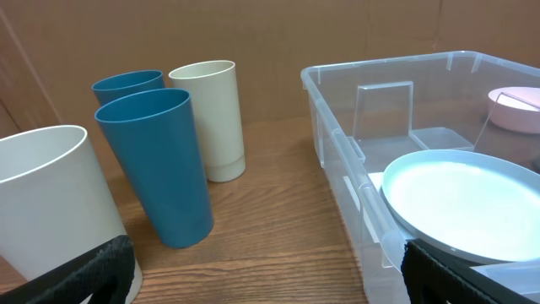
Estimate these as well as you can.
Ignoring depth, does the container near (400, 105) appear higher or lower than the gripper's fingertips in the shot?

higher

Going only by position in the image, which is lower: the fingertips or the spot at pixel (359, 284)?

the spot at pixel (359, 284)

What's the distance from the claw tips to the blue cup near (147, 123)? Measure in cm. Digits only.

18.2

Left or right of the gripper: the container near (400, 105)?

right

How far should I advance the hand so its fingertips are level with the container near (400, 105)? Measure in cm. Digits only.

36.5

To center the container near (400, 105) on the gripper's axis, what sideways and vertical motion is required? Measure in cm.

21.2 right and 5.6 down

